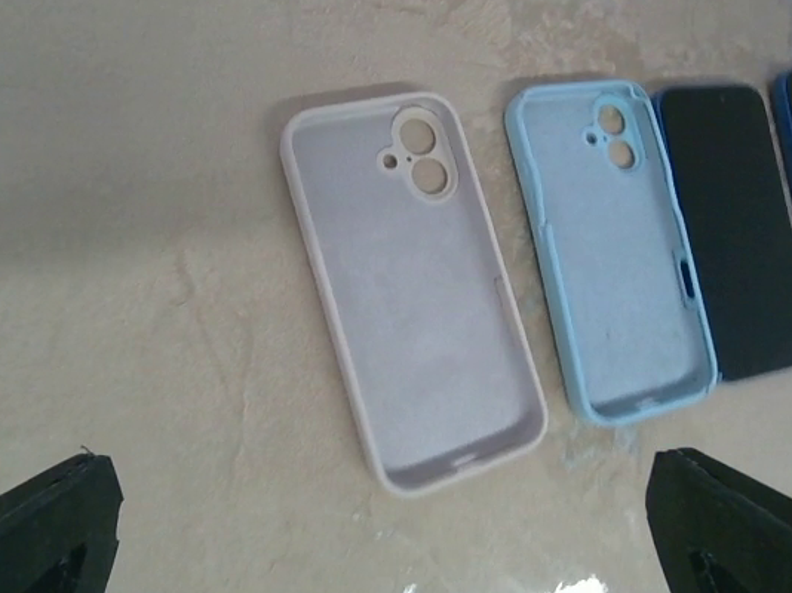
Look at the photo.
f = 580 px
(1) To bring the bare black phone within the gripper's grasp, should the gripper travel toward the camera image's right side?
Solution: yes
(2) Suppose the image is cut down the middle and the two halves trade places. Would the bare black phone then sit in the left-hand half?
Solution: yes
